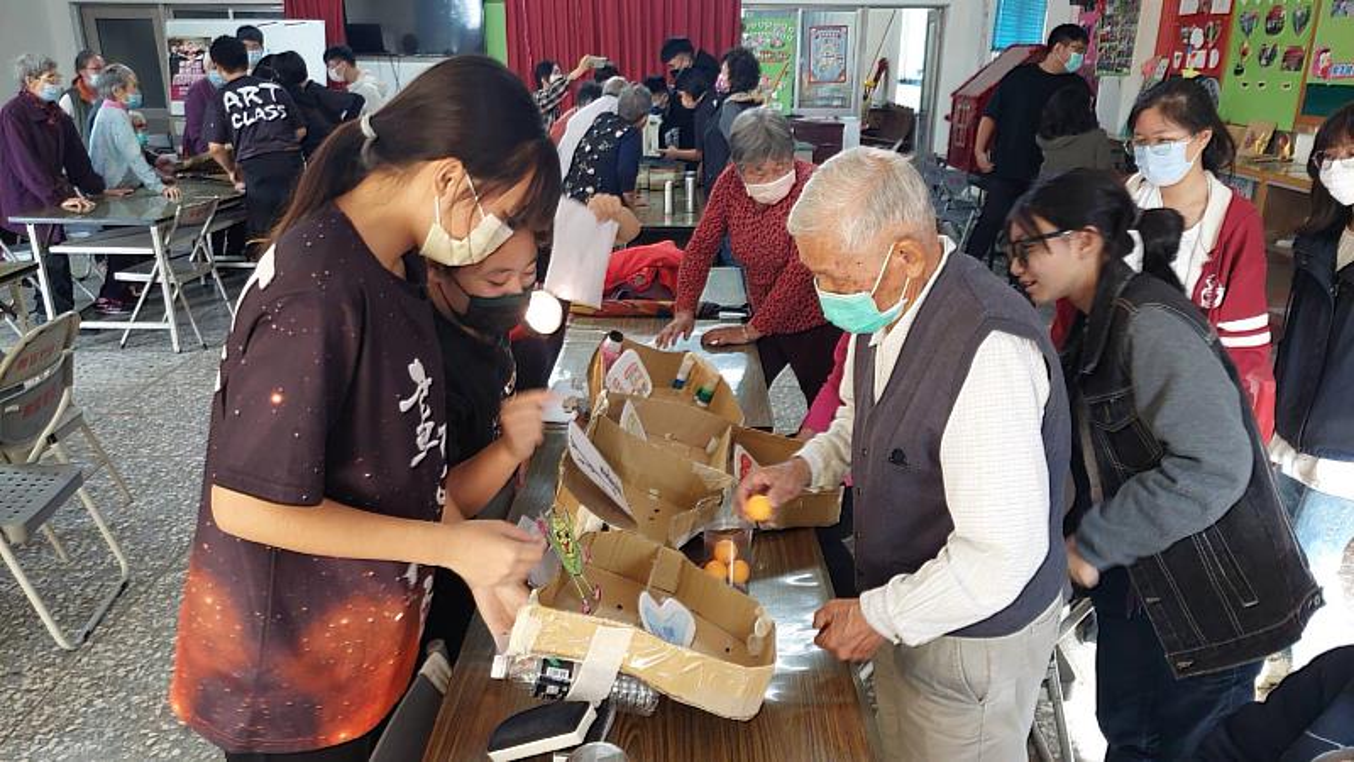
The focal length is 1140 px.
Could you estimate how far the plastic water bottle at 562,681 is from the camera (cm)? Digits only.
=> 149.3
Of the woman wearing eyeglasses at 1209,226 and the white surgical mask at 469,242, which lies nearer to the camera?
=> white surgical mask
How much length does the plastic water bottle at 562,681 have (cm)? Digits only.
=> 22.5
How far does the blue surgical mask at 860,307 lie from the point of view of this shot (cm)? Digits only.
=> 159.4
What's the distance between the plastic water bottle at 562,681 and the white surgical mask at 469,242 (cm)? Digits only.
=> 58.2
